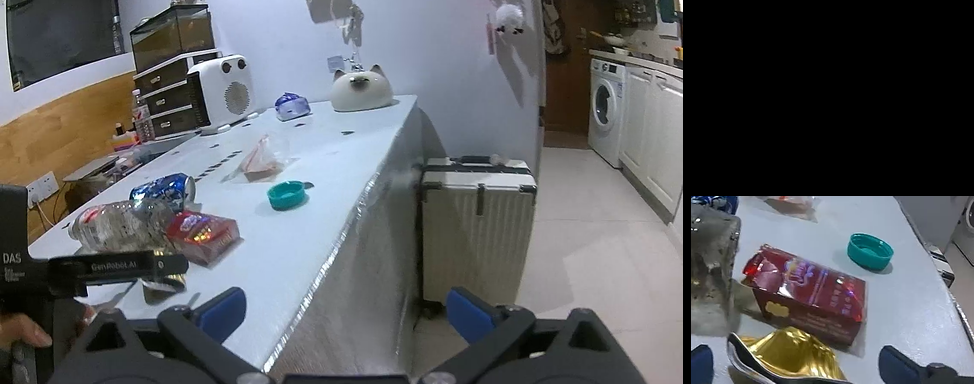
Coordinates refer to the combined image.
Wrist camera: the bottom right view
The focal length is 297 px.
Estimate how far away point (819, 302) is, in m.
0.191
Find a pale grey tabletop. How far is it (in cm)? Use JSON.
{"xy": [896, 309], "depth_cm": 24.7}
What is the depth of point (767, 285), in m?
0.192
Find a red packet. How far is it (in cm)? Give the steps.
Pixel: (809, 293)
Edges: (743, 275), (865, 320)
Apparent size = √((865 − 743)² + (320 − 275)²) = 130 px
Real size ≈ 8.6 cm
Depth = focal length × real size ÷ apparent size = 297 × 8.6 ÷ 130 = 19.6 cm
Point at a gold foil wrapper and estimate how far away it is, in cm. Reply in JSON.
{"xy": [793, 364], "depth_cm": 15.0}
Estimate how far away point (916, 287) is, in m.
0.286
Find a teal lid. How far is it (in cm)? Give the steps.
Pixel: (871, 251)
Edges: (848, 244), (890, 260)
Apparent size = √((890 − 848)² + (260 − 244)²) = 45 px
Real size ≈ 4.7 cm
Depth = focal length × real size ÷ apparent size = 297 × 4.7 ÷ 45 = 31.0 cm
